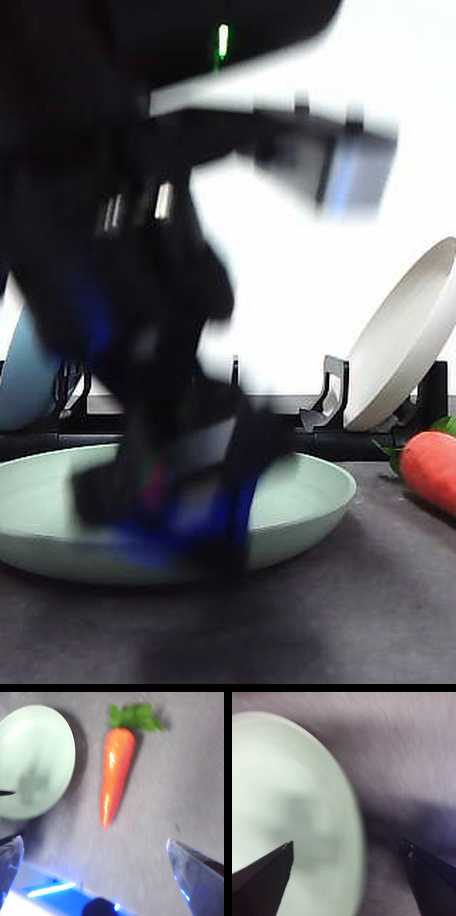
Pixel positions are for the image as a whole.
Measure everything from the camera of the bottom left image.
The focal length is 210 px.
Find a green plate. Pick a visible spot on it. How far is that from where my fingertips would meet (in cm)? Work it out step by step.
Where the fingertips would meet: pixel (96, 844), depth ≈ 13.4 cm
Green plate: pixel (27, 757), depth ≈ 39.2 cm
Ahead = object depth - fingertip depth = 39.2 - 13.4 = 25.8 cm
Right of the fingertips ≈ -12.8 cm
Down from the fingertips ≈ -11.1 cm
Distance = √(ahead² + right² + down²) = √(25.8² + (-12.8)² + (-11.1)²) = 30.9 cm
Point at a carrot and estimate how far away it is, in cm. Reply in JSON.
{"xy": [115, 771], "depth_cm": 29.4}
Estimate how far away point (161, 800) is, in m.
0.296
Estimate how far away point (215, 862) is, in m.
0.098
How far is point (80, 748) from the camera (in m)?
0.357
